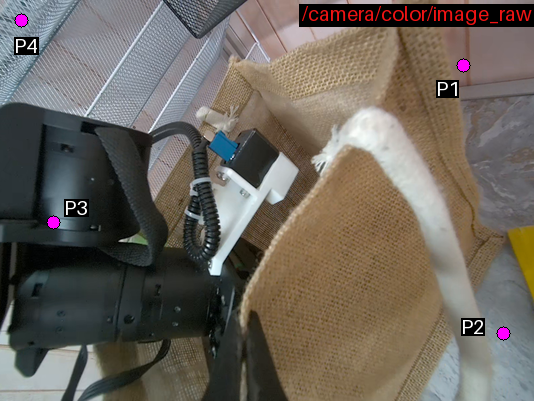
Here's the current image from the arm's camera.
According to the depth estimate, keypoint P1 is 32.3 cm from the camera.
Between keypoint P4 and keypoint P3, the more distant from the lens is keypoint P4.
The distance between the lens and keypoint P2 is 20.9 cm.
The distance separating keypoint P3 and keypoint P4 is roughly 31.9 cm.
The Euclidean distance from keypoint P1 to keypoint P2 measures 30.0 cm.
